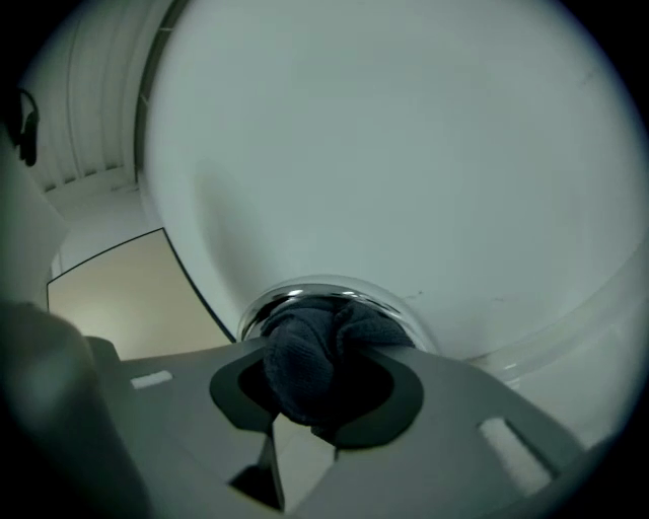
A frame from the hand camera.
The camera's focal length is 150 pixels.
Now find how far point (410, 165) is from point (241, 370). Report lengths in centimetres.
18.1 centimetres

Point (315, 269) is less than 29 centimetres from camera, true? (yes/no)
yes

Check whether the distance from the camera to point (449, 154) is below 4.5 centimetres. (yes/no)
no

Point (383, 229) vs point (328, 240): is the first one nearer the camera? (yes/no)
yes

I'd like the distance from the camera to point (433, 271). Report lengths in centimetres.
13.4 centimetres

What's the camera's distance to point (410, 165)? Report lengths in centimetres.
11.1 centimetres

